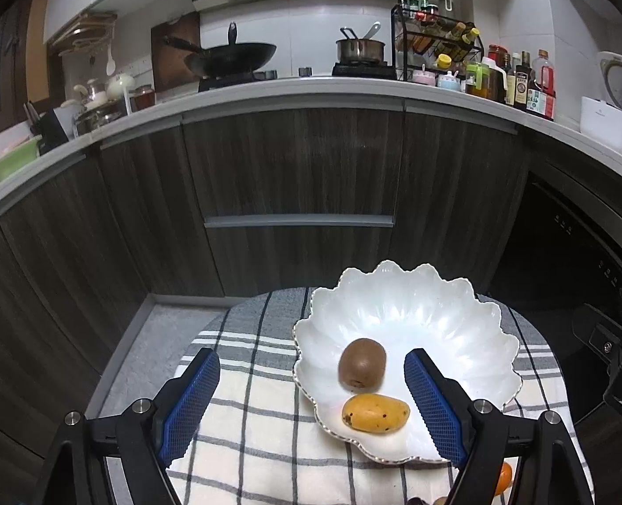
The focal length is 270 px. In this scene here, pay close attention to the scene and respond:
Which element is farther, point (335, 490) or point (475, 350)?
point (475, 350)

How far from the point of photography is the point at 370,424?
227 mm

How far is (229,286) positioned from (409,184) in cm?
71.3

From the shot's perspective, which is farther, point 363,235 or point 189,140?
point 363,235

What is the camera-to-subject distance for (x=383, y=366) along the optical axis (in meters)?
0.283

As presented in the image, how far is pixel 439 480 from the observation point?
0.192m

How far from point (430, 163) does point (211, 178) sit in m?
0.619

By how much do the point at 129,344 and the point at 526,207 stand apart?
4.933ft

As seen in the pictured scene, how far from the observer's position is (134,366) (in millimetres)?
833

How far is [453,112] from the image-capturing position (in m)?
0.573

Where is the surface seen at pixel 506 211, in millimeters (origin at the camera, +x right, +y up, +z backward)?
(629, 150, -704)

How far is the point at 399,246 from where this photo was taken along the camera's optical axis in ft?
2.717

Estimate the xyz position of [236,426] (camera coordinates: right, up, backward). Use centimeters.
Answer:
(-9.0, -20.4, -26.4)

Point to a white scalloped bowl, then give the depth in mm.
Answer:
(447,328), 352 mm

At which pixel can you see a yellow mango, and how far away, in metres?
(375, 412), 0.232 metres

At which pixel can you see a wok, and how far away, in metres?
[231, 61], 0.703 metres

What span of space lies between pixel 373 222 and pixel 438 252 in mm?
254

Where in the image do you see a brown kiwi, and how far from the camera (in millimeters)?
(362, 362), 280 millimeters

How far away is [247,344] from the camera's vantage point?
1.209ft

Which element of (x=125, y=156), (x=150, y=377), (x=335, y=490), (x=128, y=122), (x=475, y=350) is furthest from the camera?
(x=150, y=377)

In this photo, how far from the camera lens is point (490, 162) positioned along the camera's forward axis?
630mm
